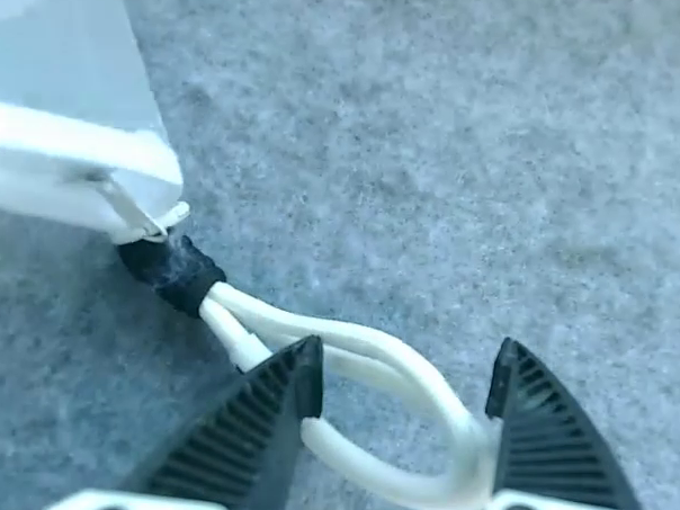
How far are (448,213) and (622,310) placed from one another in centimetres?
6.7

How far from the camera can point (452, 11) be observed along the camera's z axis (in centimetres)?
20.1

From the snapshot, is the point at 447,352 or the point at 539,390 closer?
the point at 539,390

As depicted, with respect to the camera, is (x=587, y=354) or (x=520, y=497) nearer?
(x=520, y=497)

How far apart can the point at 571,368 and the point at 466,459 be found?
3.16 inches

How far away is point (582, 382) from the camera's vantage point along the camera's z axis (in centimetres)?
16.0

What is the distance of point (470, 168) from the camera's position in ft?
0.590

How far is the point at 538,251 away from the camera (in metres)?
0.173

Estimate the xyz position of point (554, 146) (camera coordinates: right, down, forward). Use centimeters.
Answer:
(8.0, -4.0, 18.7)

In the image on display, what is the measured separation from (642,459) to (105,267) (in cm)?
17.5

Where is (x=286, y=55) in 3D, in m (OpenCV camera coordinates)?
(-0.019, -0.073, 0.186)

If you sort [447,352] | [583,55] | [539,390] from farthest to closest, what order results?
[583,55], [447,352], [539,390]

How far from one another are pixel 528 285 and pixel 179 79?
0.454 ft

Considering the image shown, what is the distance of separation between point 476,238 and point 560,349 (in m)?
0.045

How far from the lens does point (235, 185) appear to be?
169mm

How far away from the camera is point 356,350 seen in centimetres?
12.3

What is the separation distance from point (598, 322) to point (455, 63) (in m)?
0.108

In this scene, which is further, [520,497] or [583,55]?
[583,55]

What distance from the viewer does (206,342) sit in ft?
0.501

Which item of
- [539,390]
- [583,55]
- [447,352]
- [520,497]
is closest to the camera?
[520,497]

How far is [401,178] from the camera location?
17.6 centimetres

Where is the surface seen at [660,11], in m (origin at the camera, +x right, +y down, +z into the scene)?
(0.142, -0.108, 0.218)

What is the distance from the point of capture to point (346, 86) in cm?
18.5
